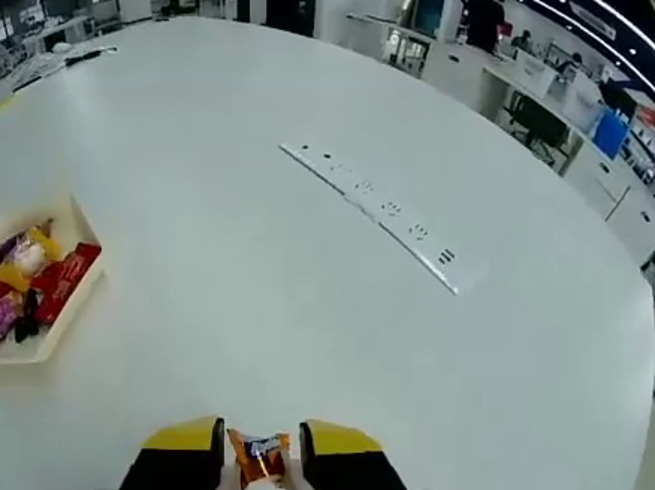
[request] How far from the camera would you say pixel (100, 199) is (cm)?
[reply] 29.9 centimeters
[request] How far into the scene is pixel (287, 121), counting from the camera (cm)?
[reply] 47.0 centimeters
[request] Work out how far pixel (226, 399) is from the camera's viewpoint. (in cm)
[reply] 19.6 centimeters
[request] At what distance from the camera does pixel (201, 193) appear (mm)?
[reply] 328 millimeters
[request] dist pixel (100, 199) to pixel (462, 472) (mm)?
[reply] 459 millimeters
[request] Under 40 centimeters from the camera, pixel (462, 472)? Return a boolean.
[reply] true
